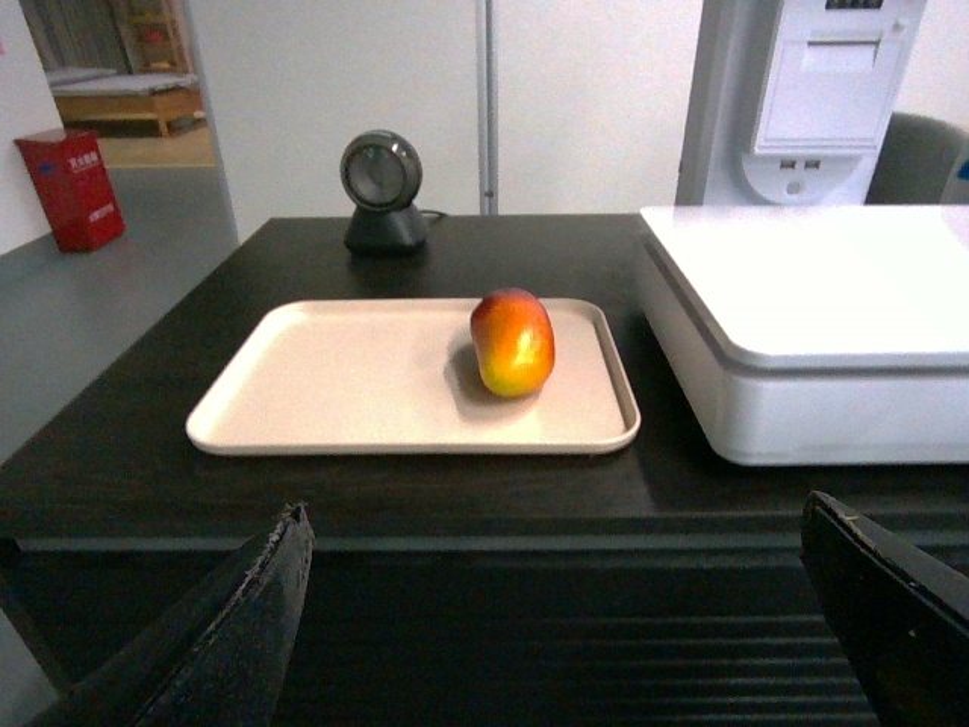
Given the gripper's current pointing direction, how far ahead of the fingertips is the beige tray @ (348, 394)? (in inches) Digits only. 12.2
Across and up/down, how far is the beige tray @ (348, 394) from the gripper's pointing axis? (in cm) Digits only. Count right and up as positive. [-11.8, -17.2]
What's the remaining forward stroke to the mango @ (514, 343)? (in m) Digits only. 0.299
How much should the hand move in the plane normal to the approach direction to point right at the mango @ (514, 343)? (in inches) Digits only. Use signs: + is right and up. [0.2, -4.9]
